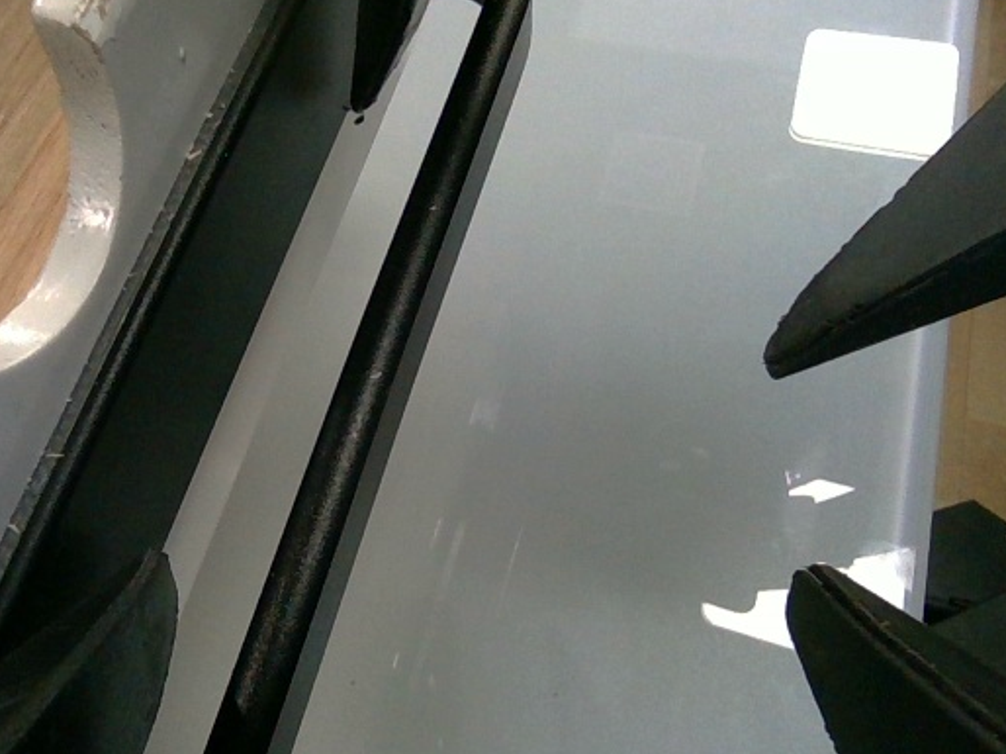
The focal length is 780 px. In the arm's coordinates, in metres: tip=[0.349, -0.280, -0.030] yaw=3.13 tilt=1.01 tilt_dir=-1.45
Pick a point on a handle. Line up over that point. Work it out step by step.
Handle: pixel (363, 435)
Going straight down, the gripper lands at: (526, 721)
Offset right in the picture ≈ -0.011 m
Offset up in the picture ≈ 0.016 m
Picture right, in the arm's axes = (cos(yaw), sin(yaw)) = (cos(3.13), sin(3.13)) = (-1.000, 0.012)
Picture up, in the arm's axes = (-sin(yaw), cos(yaw)) = (-0.012, -1.000)
Move = offset right × picture right + offset up × picture up = -0.011 × (-1.000, 0.012) + 0.016 × (-0.012, -1.000) = (0.011, -0.016) m
Goal = tip + move = (0.349, -0.280) + (0.011, -0.016) = (0.360, -0.296) m
Length of the move = √(0.011² + (-0.016)²) = 0.019 m
Lined up before the move (within 0.02 m)? 0.019 < 0.02, so yes
